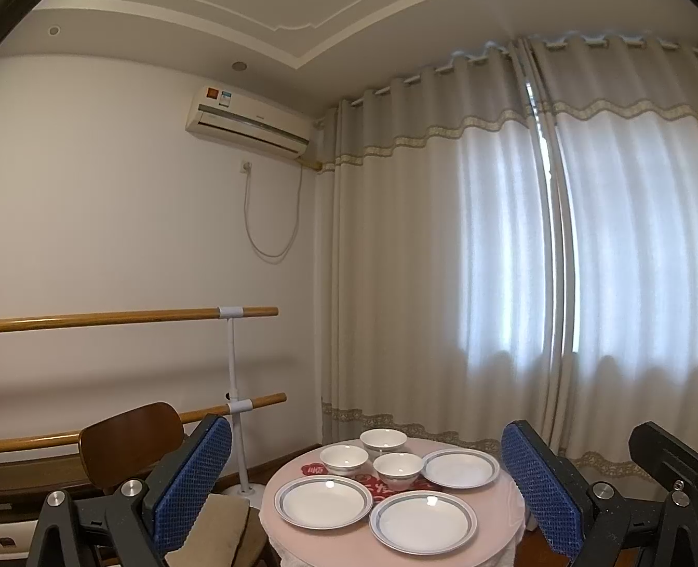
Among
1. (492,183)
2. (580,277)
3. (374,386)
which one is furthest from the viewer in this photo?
(374,386)

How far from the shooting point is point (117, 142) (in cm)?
141.0

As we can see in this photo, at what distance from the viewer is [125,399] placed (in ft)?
4.64

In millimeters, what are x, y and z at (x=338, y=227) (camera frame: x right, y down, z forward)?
(-80, -413, 2405)

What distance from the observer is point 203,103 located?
1741 mm

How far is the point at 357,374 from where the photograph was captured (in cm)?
218.4

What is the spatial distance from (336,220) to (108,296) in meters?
1.64

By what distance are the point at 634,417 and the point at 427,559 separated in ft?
4.42

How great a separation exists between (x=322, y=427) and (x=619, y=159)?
8.839 ft

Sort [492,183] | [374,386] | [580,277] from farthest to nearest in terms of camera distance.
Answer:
[374,386], [492,183], [580,277]

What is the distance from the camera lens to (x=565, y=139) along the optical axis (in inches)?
50.41

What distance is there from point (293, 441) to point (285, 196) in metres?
1.81

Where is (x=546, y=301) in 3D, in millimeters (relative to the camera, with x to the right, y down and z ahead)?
(928, 66, 1352)

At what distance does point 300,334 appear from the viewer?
237.0 cm

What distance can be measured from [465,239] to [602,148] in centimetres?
93.7

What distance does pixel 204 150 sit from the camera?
183.4 centimetres

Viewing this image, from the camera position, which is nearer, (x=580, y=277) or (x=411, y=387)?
(x=580, y=277)

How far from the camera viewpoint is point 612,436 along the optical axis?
3.409 feet

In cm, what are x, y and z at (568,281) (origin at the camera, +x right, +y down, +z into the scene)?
(100.4, -3.8, 127.0)

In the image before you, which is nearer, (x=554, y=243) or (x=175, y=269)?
(x=554, y=243)

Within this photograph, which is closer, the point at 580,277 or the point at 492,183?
the point at 580,277

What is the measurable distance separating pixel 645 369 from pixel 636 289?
1.190 ft

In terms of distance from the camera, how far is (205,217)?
6.067 feet
